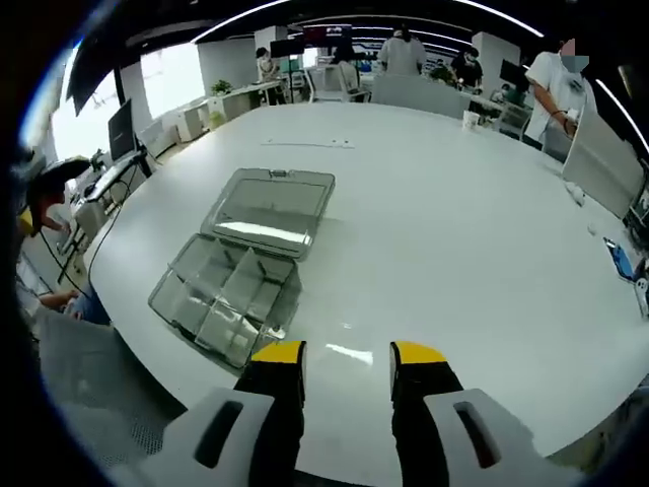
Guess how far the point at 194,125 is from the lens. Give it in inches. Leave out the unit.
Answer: 124.3
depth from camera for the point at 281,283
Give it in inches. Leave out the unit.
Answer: 9.3
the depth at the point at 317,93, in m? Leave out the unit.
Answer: 1.809
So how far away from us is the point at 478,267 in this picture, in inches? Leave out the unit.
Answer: 9.5
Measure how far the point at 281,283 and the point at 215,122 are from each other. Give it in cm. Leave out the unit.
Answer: 431.7
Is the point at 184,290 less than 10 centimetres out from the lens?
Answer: No.
